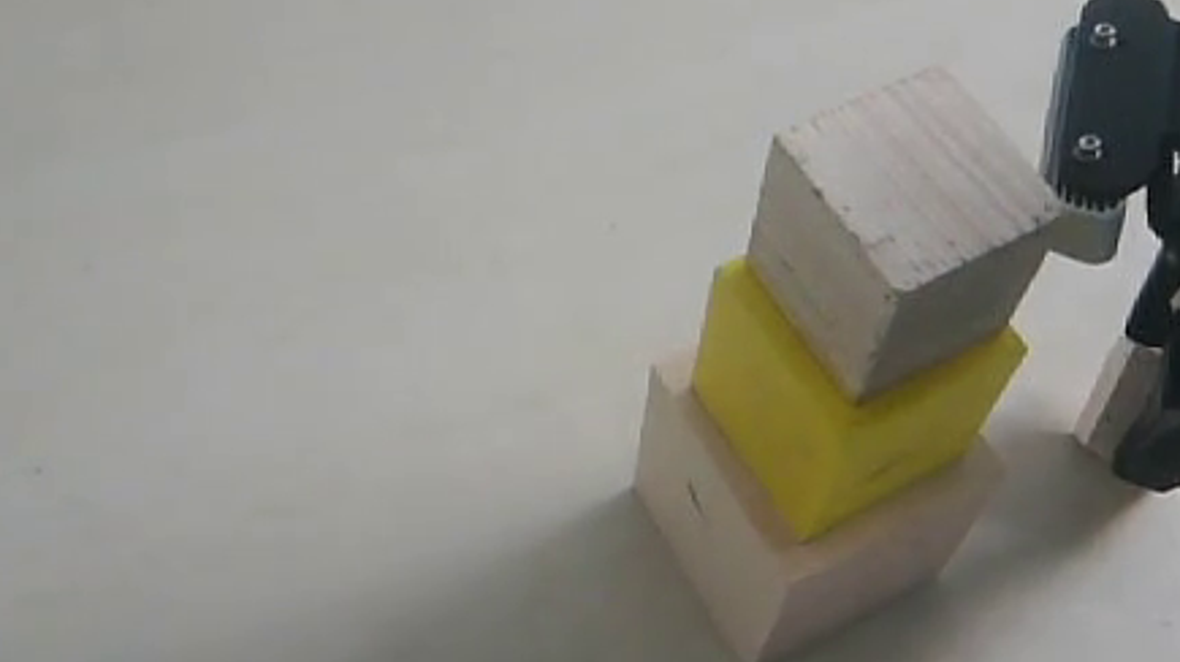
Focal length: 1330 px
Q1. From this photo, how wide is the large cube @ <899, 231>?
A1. 7 centimetres

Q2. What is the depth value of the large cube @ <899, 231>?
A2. 29 centimetres

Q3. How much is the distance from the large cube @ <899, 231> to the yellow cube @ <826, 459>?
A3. 7 centimetres

